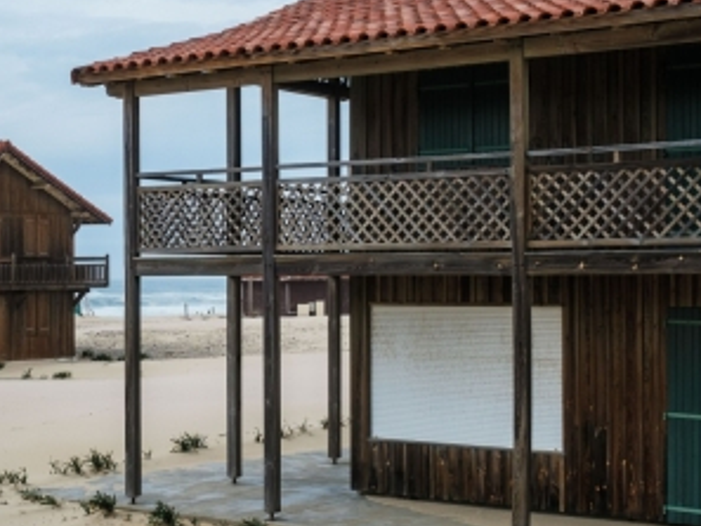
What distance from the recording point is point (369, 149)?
1632 cm

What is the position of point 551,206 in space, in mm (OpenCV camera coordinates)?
(2002, -568, 13511)

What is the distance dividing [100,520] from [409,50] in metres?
6.18

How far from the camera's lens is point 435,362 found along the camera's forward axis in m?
15.9

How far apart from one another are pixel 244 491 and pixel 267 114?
15.5 feet

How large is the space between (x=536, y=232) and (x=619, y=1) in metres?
2.39

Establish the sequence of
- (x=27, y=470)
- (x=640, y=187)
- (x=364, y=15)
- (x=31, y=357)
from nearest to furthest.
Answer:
1. (x=640, y=187)
2. (x=364, y=15)
3. (x=27, y=470)
4. (x=31, y=357)

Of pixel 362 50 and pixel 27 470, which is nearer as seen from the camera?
pixel 362 50

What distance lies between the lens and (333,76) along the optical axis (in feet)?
47.2

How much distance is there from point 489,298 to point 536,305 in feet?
1.84

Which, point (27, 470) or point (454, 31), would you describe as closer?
point (454, 31)

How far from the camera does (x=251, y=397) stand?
2971cm

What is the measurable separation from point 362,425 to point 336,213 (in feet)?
10.2

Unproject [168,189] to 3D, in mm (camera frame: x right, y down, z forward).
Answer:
(-2104, -848, 15320)

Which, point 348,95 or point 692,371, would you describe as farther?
point 348,95

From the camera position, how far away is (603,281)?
49.0ft

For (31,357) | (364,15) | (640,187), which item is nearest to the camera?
(640,187)

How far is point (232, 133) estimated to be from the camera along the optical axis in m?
17.4

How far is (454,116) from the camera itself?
1580 cm

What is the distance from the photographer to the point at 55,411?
25.6 meters

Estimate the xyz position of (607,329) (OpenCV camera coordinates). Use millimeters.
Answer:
(2822, 727, 14894)

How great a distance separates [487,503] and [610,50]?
5.34m

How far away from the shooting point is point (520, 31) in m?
12.9
